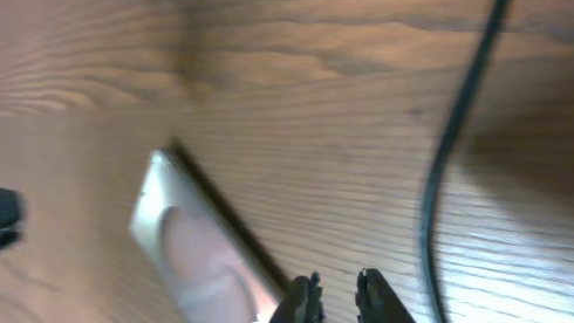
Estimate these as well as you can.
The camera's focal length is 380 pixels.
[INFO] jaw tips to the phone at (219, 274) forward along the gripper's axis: 10.1 centimeters.
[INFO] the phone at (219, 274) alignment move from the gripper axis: Left by 6.1 centimeters, down by 7.6 centimeters.
